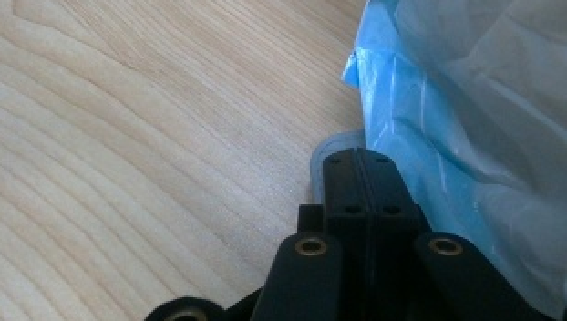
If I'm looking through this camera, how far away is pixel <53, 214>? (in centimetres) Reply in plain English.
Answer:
Roughly 12.1 centimeters from the viewpoint.
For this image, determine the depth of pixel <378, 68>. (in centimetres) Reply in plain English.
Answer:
Close to 8.5 centimeters.
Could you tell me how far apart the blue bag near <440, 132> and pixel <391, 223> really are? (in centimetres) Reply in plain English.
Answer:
Estimated: 2.1 centimeters.
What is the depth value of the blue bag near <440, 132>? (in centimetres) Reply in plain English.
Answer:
Somewhere near 7.8 centimeters.
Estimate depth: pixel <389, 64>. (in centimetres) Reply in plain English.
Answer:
About 8.5 centimeters from the camera.
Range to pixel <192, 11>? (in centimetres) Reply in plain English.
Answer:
It's 17.5 centimeters away.
